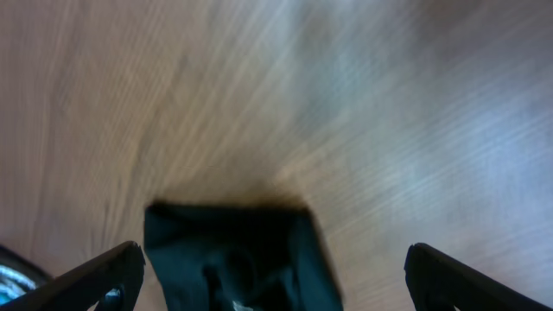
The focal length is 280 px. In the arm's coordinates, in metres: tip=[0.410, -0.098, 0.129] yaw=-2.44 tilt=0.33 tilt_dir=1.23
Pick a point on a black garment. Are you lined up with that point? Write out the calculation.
Black garment: pixel (237, 257)
Going straight down, the gripper lands at: (328, 102)
Gap right in the image ≈ -0.066 m
Gap up in the image ≈ -0.155 m
Image right, in the arm's axes = (cos(yaw), sin(yaw)) = (cos(-2.44), sin(-2.44)) = (-0.764, -0.645)
Image up, in the arm's axes = (-sin(yaw), cos(yaw)) = (0.645, -0.764)
Move = gap right × image right + gap up × image up = -0.066 × (-0.764, -0.645) + (-0.155) × (0.645, -0.764) = (-0.050, 0.161) m
New position = tip + move = (0.410, -0.098) + (-0.050, 0.161) = (0.360, 0.063) m
Distance to move = √((-0.050)² + 0.161²) = 0.169 m
Lined up (within 0.02 m)? 0.169 ≥ 0.02, so no
